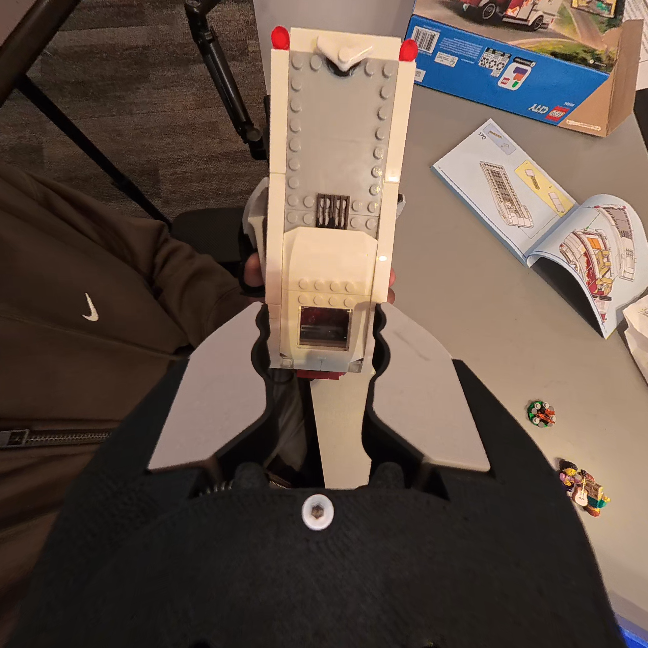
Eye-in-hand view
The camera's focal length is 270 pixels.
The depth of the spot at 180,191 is 129 centimeters.
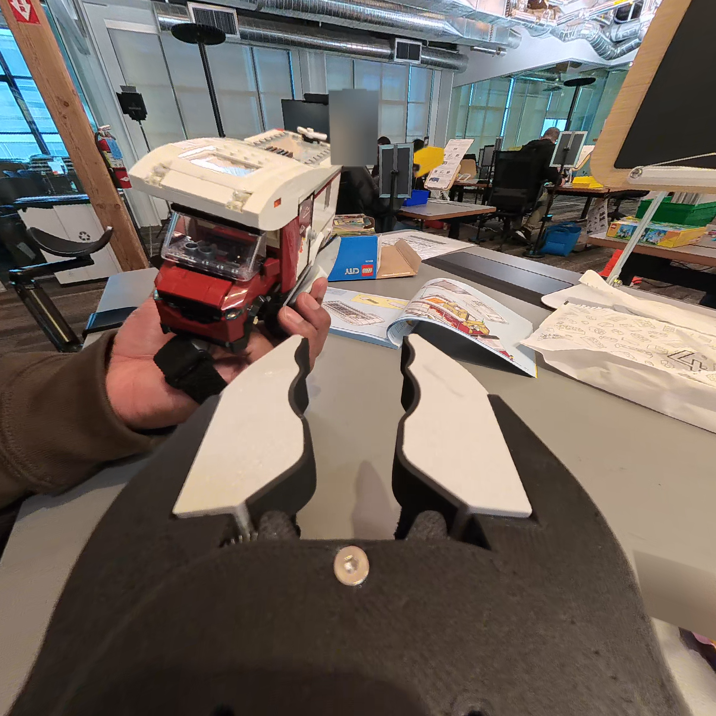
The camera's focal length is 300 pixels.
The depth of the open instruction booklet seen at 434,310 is 33 centimeters.
